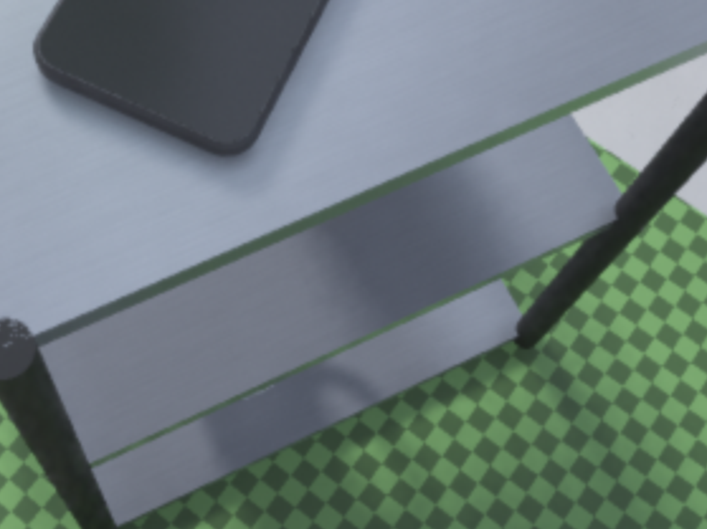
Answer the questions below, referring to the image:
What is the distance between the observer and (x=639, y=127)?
161.6cm

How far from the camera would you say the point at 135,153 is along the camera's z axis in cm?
36.8

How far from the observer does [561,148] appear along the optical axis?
1.988 ft

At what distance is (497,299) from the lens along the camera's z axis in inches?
31.11

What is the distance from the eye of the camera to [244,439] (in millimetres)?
745

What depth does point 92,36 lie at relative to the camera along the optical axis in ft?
1.211

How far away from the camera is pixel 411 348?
2.540ft

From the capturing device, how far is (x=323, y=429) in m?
0.755
